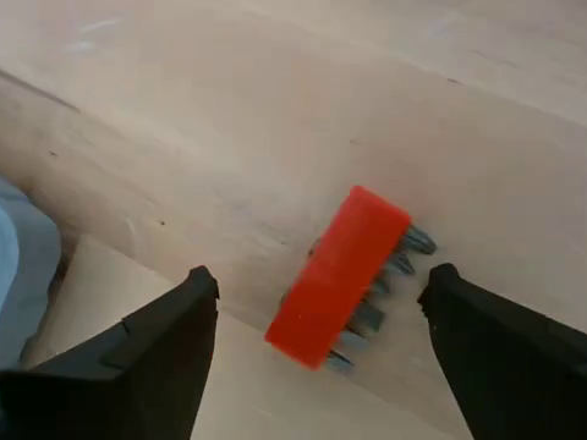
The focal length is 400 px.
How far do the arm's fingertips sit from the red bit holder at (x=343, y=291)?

0.9cm

